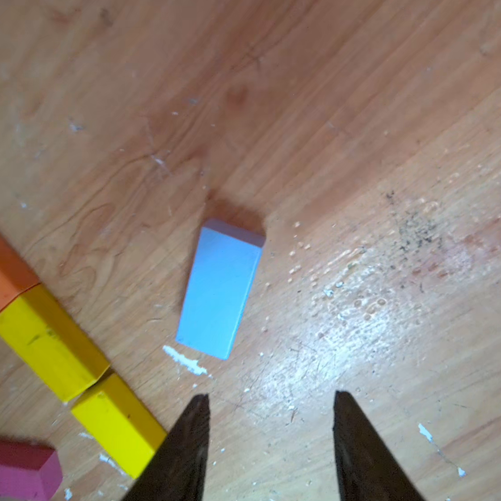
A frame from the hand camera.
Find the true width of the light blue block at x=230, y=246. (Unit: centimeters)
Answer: Roughly 2.9 centimeters
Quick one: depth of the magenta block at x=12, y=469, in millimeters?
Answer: Roughly 199 millimeters
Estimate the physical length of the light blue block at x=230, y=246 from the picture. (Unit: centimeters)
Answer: Roughly 6.3 centimeters
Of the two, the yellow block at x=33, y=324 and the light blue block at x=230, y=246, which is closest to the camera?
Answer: The light blue block
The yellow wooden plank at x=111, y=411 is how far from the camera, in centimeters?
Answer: Roughly 17.4 centimeters
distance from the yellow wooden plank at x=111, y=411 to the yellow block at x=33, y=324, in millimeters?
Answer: Roughly 63 millimeters
